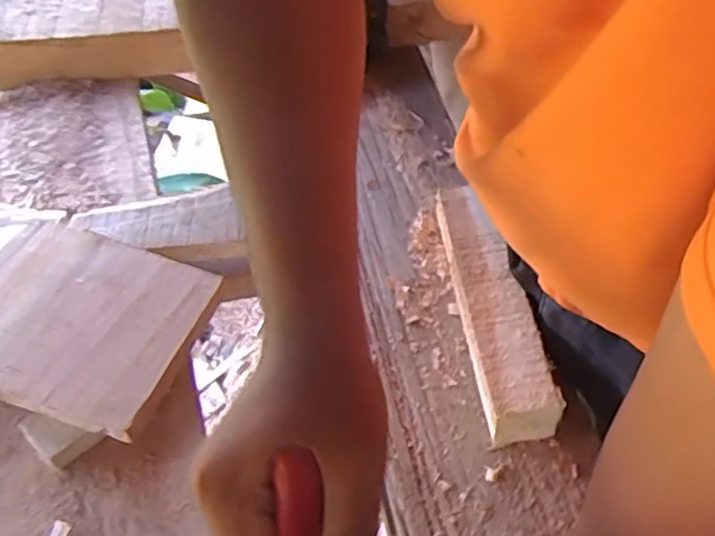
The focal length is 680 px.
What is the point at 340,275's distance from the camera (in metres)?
0.313

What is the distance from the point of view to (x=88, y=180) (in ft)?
2.322

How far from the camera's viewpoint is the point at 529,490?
45.2 cm

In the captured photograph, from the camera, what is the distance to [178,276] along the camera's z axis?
0.554 meters

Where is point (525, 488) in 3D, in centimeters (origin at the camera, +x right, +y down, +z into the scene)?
(11.6, 15.3, 45.3)

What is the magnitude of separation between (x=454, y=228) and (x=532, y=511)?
0.242 m

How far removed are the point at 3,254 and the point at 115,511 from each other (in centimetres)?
23.8

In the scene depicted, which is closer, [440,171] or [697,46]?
[697,46]

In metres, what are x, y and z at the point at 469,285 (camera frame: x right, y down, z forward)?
(0.090, 0.014, 0.531)

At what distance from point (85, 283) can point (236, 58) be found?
0.294 m

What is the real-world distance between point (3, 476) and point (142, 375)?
11.1 centimetres

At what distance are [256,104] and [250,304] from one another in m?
0.392

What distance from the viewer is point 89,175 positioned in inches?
28.10

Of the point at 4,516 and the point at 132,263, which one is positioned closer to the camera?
the point at 4,516

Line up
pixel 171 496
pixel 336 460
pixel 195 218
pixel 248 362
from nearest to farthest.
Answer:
1. pixel 336 460
2. pixel 171 496
3. pixel 195 218
4. pixel 248 362

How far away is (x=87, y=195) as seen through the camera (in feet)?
2.257

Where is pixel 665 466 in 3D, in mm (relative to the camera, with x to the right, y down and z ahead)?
(103, 67, 214)

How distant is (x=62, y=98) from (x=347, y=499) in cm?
67.3

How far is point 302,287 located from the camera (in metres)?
0.309

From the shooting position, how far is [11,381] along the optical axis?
501 millimetres

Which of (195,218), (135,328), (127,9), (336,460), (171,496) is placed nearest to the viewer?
(336,460)

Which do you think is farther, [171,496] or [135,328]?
[135,328]

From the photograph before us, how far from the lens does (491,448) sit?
1.554 ft
